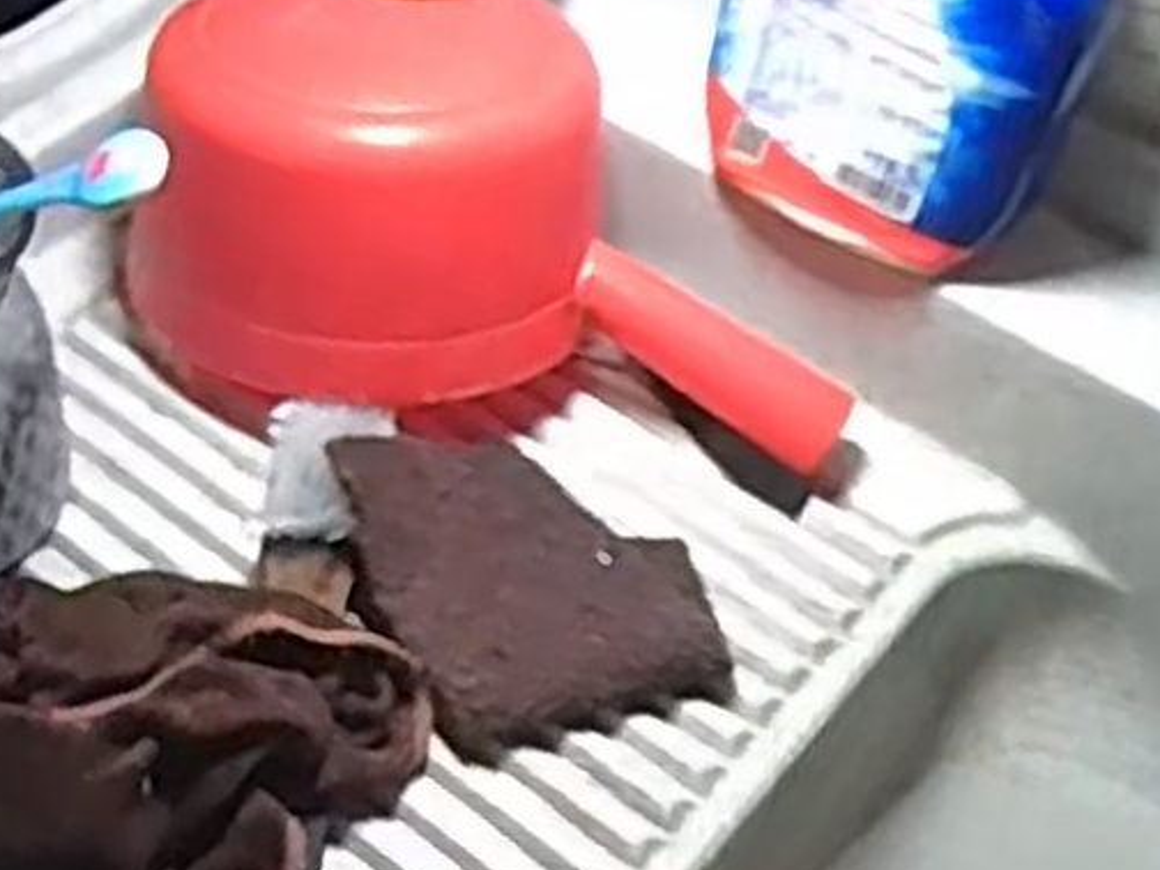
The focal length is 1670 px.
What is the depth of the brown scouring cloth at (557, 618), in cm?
56.7
